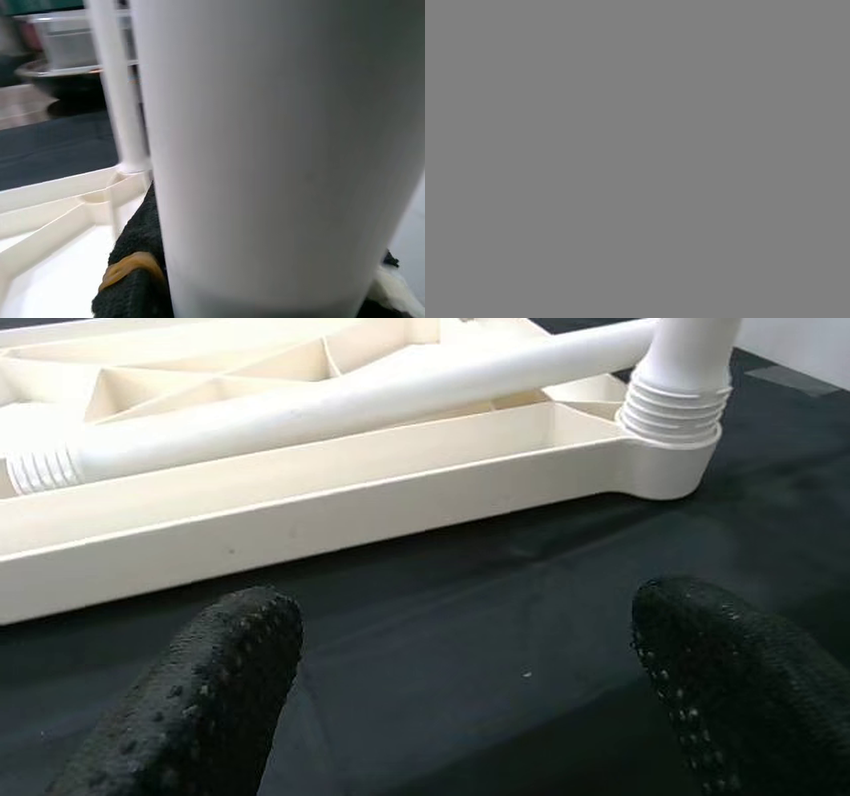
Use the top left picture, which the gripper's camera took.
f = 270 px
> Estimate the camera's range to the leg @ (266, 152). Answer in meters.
0.049
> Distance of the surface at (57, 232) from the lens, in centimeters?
26.2
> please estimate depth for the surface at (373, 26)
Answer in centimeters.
4.0
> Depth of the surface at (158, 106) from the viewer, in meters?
0.055
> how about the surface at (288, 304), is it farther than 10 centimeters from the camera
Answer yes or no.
No
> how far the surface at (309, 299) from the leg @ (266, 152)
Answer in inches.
1.6
